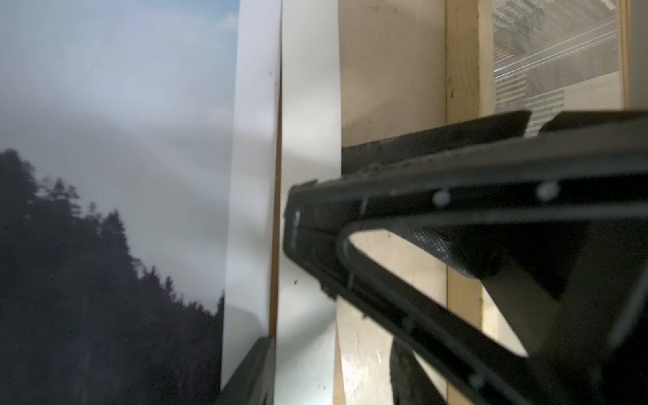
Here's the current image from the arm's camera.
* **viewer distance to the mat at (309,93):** 113 mm.
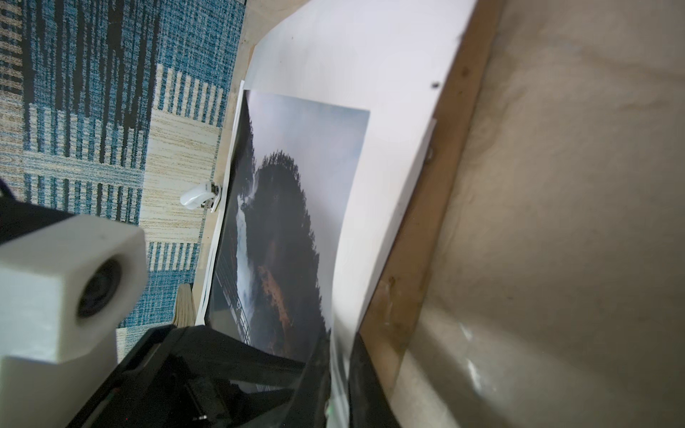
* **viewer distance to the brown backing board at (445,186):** 89 mm.
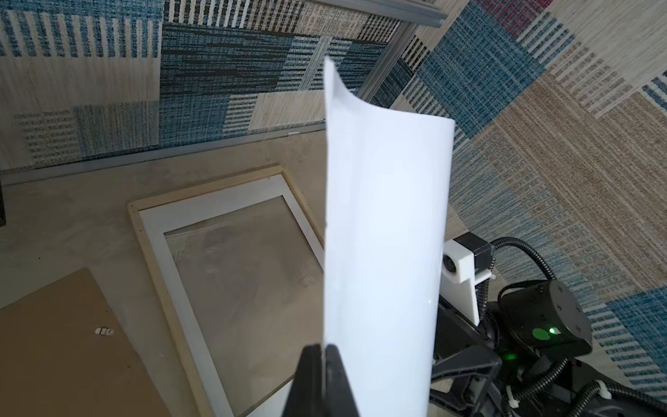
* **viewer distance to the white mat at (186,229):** 544 mm.
